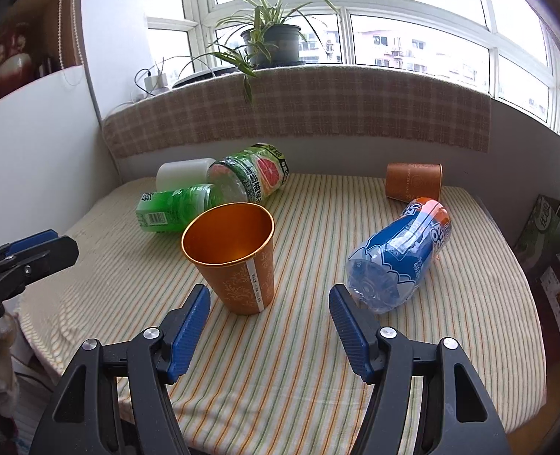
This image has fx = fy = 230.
What is the distance between the camera and the point at (392, 355), in centimetres?
Answer: 6.1
How far into the scene is the point at (145, 244), counting from the camera, in centimetres?
Answer: 29.1
Which sits in front relative to the camera, the point at (130, 94) or the point at (340, 210)?
Answer: point at (340, 210)
In this image, is the point at (289, 212) over 19 centimeters away from the camera? Return a boolean.
Answer: True
Depth to the point at (277, 299), please. (Unit: centimetres)
Answer: 20.9
camera to the point at (371, 63) distance pls
(Unit: centimetres)
Answer: 81.6
The point at (392, 355) and the point at (371, 63): distance, in centimetres?
Answer: 119.2
